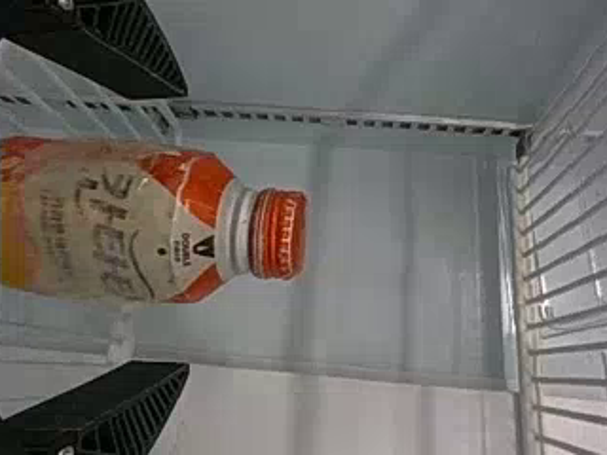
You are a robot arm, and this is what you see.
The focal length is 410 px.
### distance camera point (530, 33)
around 0.218 meters

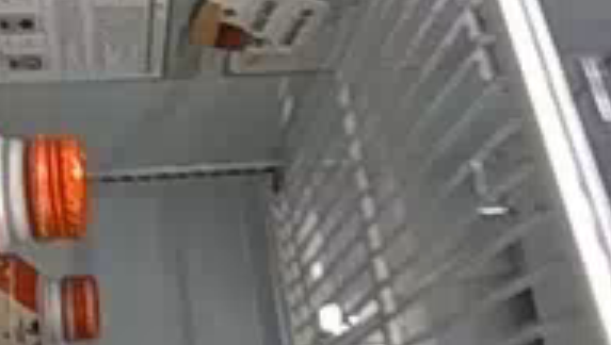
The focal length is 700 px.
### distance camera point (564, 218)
around 0.216 meters

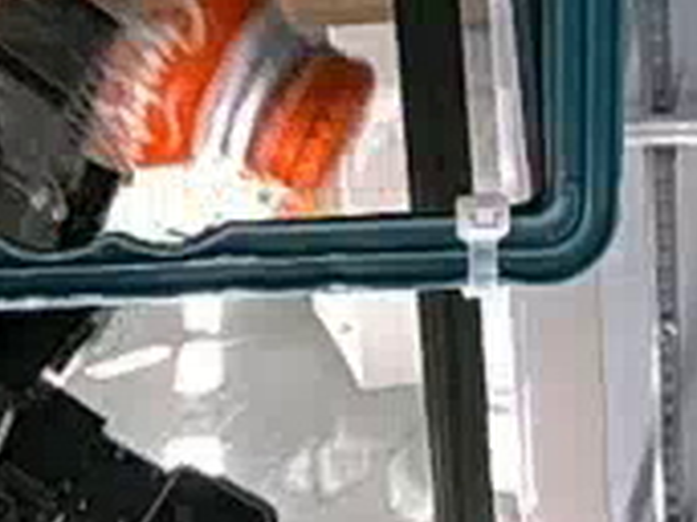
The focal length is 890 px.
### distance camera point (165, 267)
around 0.139 meters

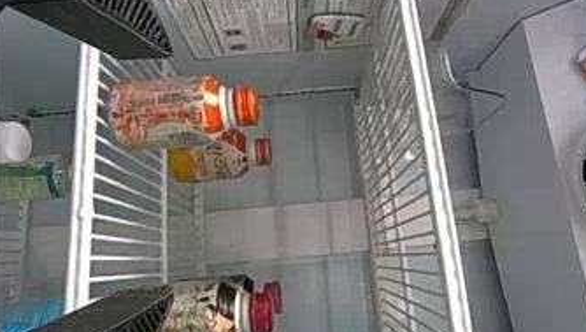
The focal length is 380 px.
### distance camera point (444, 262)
around 0.278 meters

